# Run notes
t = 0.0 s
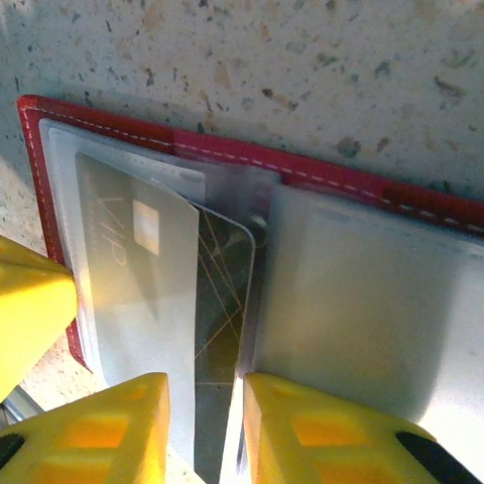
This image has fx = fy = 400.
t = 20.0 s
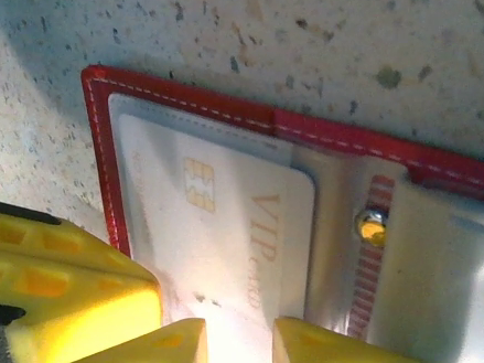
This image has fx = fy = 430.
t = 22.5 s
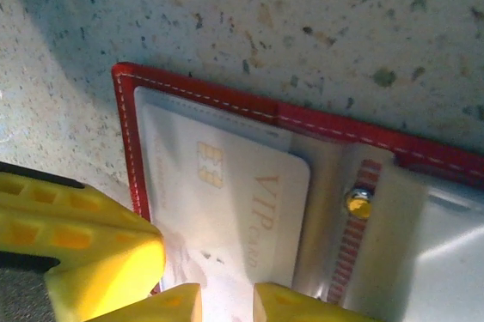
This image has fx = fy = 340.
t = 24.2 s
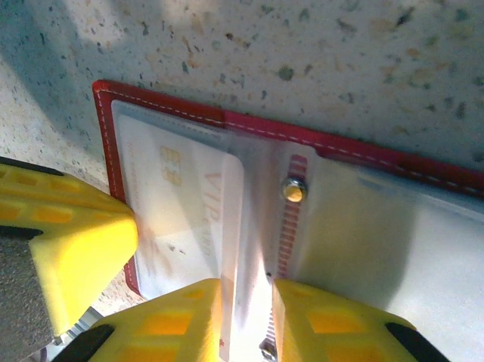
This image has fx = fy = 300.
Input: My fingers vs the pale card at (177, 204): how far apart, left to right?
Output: Left: 0.024 metres.
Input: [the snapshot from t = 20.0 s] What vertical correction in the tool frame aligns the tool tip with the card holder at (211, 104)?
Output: Up: 0.047 metres.
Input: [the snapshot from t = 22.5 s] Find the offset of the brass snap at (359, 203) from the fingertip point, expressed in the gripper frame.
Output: Right: 0.026 metres, up: 0.038 metres and back: 0.011 metres.
